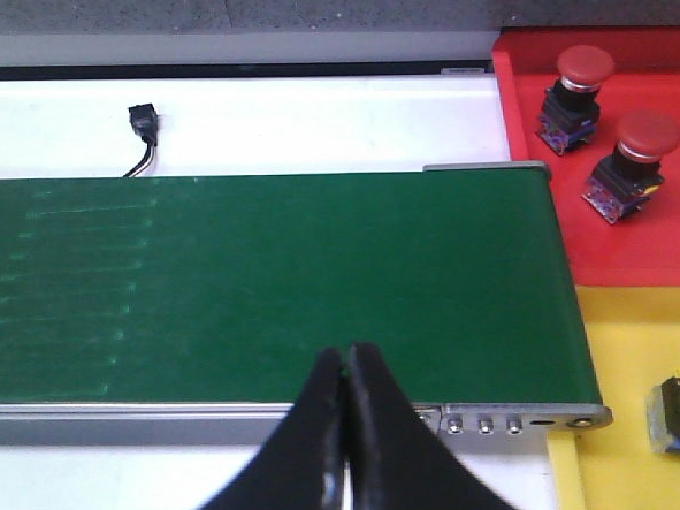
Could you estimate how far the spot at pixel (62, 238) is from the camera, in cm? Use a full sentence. The spot at pixel (62, 238) is at a depth of 34.4 centimetres.
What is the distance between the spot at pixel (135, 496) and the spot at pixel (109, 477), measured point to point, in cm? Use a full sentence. As the crow flies, the spot at pixel (135, 496) to the spot at pixel (109, 477) is 2.0 centimetres.
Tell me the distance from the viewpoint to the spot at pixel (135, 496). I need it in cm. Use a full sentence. From the viewpoint of this photo, the spot at pixel (135, 496) is 32.8 centimetres away.
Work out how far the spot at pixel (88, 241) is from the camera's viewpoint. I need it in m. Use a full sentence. The spot at pixel (88, 241) lies at roughly 0.342 metres from the camera.
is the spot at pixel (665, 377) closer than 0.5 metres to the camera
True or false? True
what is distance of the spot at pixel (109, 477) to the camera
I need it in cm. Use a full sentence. In camera coordinates, the spot at pixel (109, 477) has a depth of 33.5 centimetres.
